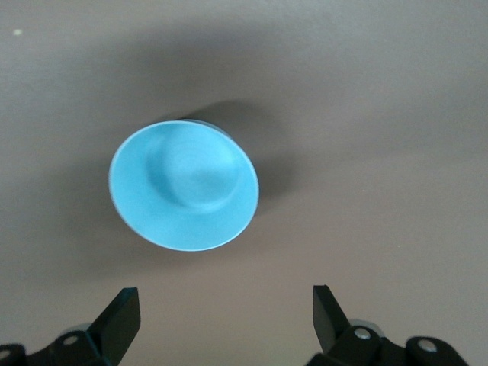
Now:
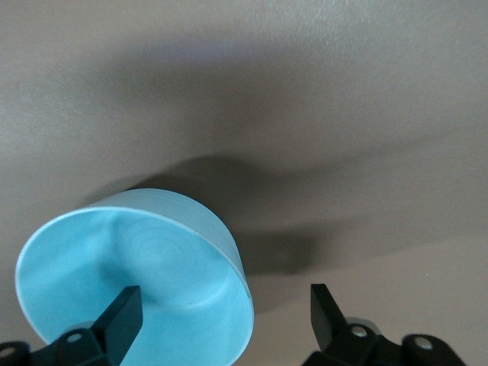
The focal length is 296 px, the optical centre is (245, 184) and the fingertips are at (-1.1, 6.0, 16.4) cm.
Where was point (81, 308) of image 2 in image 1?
[140, 202]
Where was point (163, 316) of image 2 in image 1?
[188, 215]
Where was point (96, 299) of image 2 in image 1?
[147, 197]
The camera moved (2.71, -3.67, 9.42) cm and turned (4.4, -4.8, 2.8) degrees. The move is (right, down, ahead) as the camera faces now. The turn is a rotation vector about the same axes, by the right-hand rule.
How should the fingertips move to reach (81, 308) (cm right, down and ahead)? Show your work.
Same point in image 1: (140, 202)
Lens distortion: small
Corrected for the turn = (140, 202) rotated by (-4.4, 4.8, -2.8) degrees = (168, 229)
Disparity in x = 168 - 81 = 87 px
Pixels from centre = 168 - 245 = -77 px
Depth = (focal length · move right - pixels from centre · move ahead) / disparity = (296 · 2.71 - (-77) · 9.42) / 87 = (802.16 - (-725.34)) / 87 = 1527.5 / 87 = 17.6 cm
Right of the camera ≈ -9.9 cm
Down from the camera ≈ 7.5 cm
Offset = (right, down, depth) - fingertips = (-9.9, 7.5, 17.6) - (-1.1, 6.0, 16.4) = (-8.8, 1.5, 1.2) cm
Between the fingers? no
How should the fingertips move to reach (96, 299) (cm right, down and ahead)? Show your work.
Same point in image 1: (147, 197)
Lens distortion: small
Corrected for the turn = (147, 197) rotated by (-4.4, 4.8, -2.8) degrees = (175, 223)
Disparity in x = 175 - 96 = 79 px
Pixels from centre = 175 - 245 = -70 px
Depth = (focal length · move right - pixels from centre · move ahead) / disparity = (296 · 2.71 - (-70) · 9.42) / 79 = (802.16 - (-659.4)) / 79 = 1461.56 / 79 = 18.5 cm
Right of the camera = (x - centre x) · depth / focal length = (96 - 245) · 18.5 / 296 = -9.3 cm
Down from the camera = (y - centre y) · depth / focal length = (299 - 184) · 18.5 / 296 = 7.2 cm
Offset = (right, down, depth) - fingertips = (-9.3, 7.2, 18.5) - (-1.1, 6.0, 16.4) = (-8.2, 1.2, 2.1) cm
Between the fingers? no
